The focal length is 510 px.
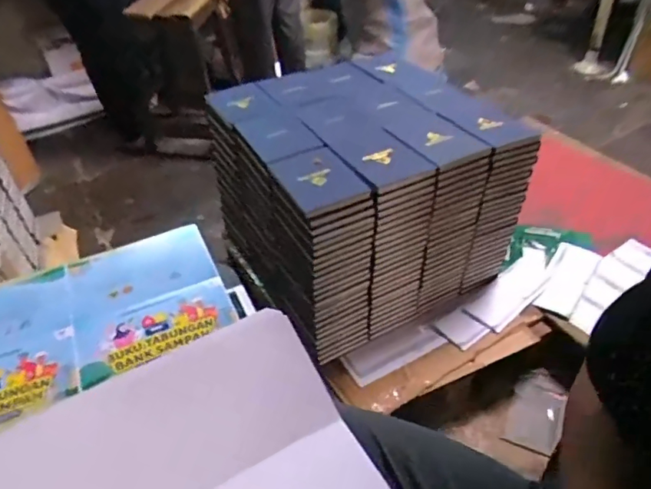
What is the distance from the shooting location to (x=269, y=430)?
43.3 cm

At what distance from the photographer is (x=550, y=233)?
1.609 meters

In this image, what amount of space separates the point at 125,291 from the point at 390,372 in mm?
819

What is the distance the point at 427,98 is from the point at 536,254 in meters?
0.610

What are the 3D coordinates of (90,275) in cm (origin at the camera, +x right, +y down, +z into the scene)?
(-25.8, 3.4, 55.9)

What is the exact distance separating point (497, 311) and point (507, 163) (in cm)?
41.8

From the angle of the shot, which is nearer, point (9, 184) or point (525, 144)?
point (525, 144)

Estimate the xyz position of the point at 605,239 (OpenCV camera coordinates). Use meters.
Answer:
(0.973, -0.017, 1.766)

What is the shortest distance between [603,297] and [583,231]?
371mm

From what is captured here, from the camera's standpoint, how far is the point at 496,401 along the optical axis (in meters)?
1.320

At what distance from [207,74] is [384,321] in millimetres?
1584

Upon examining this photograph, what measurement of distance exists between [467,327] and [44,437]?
109.7 cm

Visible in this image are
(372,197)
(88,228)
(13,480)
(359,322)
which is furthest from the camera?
(88,228)

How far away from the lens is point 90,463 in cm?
40.4

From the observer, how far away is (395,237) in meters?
1.151

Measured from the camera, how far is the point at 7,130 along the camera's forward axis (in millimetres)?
2296

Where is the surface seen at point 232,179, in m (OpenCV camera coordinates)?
(-0.257, -0.179, 1.397)

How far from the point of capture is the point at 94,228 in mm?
2037

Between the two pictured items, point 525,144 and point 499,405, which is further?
point 499,405

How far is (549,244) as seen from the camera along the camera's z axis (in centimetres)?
156.6

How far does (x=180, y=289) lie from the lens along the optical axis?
21.38 inches

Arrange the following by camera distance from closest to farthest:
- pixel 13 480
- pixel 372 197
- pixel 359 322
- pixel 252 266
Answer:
pixel 13 480 → pixel 372 197 → pixel 359 322 → pixel 252 266
